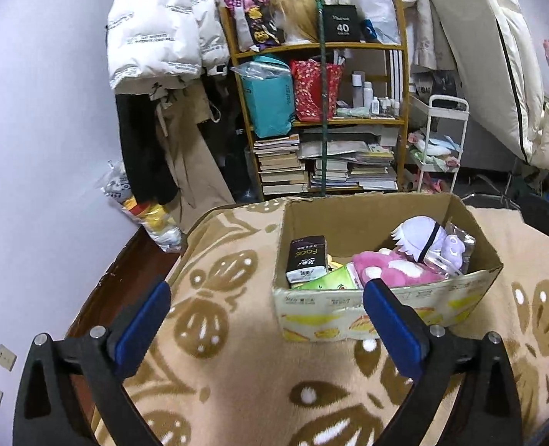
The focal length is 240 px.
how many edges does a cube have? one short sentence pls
A cube has 12 edges.
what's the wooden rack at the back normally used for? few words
storing things
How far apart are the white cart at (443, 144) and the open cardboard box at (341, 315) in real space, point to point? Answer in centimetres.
95.1 centimeters
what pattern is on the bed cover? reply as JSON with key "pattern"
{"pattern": "floral"}
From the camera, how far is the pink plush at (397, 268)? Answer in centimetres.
21.7 centimeters
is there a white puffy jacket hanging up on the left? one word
yes
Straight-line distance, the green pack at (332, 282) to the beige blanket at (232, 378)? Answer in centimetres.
16.7 centimeters
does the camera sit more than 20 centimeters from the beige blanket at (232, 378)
Yes
